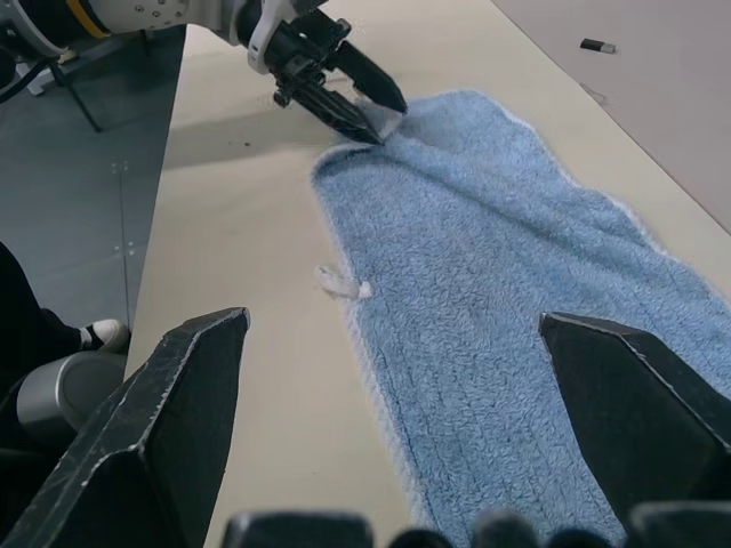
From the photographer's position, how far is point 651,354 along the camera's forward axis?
71 mm

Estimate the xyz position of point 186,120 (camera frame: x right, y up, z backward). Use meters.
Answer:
(-0.162, 0.143, -0.422)

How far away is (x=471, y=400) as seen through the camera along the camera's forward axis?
0.227 meters

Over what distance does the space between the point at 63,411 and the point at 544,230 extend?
372 mm

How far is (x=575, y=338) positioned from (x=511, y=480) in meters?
0.142

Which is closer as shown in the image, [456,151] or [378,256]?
[378,256]

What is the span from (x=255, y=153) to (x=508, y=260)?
22.3 centimetres

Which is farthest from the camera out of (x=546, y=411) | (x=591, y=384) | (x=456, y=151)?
(x=456, y=151)

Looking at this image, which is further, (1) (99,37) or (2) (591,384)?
(1) (99,37)

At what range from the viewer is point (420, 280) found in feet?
0.910

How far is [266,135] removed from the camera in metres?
0.393

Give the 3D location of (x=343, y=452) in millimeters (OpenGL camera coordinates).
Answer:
(-8, -85, -215)

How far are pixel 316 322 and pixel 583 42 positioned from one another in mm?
433

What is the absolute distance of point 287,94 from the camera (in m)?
0.347

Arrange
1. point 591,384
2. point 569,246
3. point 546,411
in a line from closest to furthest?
point 591,384, point 546,411, point 569,246

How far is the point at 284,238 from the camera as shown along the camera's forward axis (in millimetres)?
312

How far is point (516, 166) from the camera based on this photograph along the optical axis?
0.343 m

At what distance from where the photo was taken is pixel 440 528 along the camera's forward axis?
192 mm

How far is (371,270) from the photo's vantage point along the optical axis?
0.286m

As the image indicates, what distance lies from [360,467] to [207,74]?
437 mm

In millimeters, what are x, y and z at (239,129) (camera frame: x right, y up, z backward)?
(-108, 129, -404)

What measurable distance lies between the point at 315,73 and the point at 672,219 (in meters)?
0.270

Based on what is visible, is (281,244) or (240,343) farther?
(281,244)
